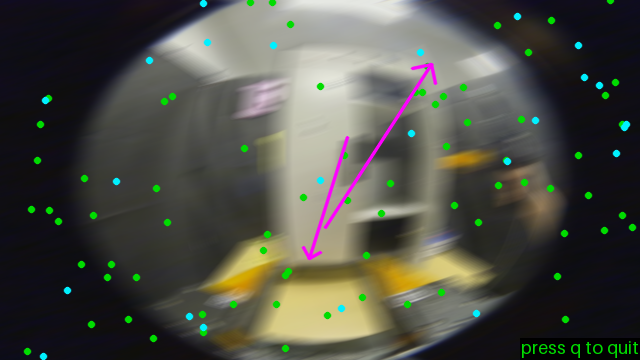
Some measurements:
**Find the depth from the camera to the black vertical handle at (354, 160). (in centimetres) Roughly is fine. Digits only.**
48

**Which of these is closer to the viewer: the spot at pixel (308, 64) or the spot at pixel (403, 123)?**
spot at pixel (308, 64)

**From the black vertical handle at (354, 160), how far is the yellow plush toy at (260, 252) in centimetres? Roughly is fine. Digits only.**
60

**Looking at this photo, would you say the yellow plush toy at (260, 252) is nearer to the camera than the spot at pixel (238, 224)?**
Yes

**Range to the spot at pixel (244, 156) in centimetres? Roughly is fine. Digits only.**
100

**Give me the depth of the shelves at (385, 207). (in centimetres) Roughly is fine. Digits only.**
63

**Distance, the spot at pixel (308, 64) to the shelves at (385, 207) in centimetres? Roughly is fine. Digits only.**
74

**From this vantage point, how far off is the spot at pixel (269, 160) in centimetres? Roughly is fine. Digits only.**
103

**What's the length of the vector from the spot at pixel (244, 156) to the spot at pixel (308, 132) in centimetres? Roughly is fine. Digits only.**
69

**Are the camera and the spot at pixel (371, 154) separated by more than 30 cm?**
Yes

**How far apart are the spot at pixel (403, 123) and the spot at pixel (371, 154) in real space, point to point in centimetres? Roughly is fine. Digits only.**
26

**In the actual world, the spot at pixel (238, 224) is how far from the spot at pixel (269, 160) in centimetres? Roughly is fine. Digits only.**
58

